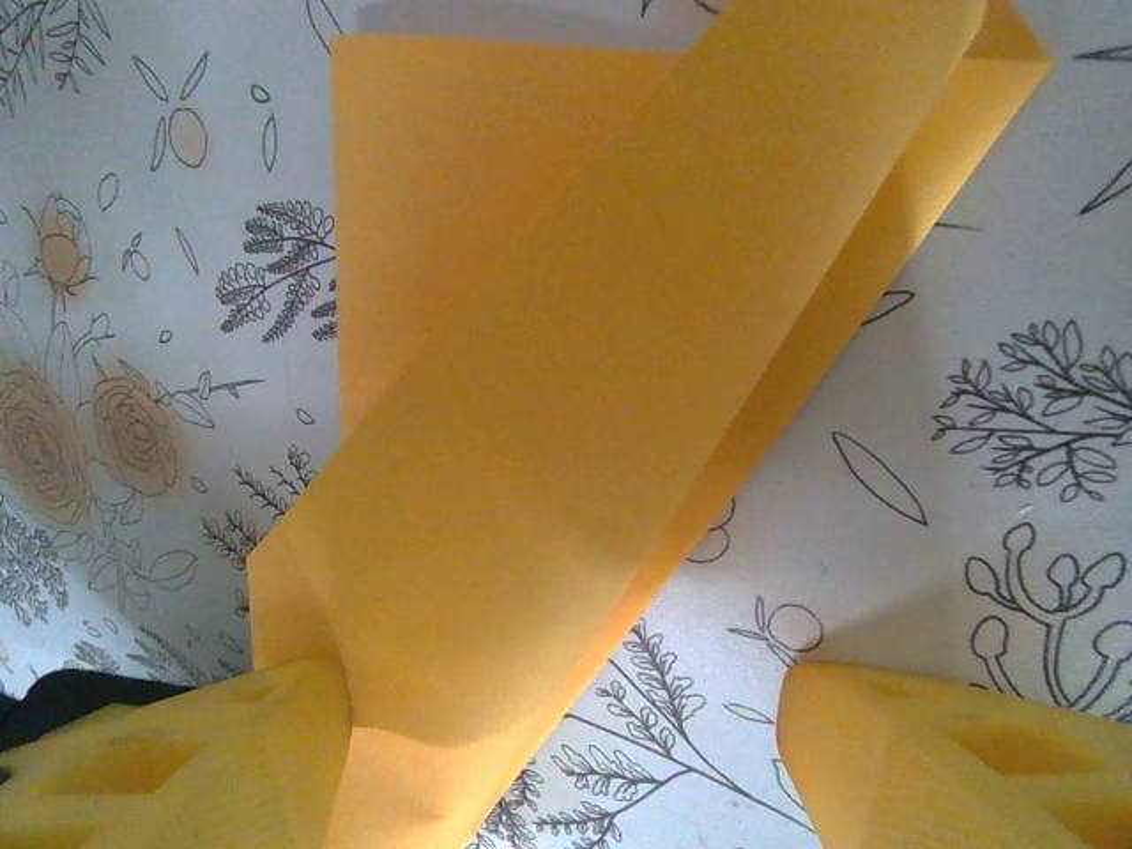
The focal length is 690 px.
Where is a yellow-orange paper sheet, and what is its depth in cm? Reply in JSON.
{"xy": [611, 257], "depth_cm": 7.1}
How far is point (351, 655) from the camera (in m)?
0.093
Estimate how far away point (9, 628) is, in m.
0.202
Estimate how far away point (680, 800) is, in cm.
10.4
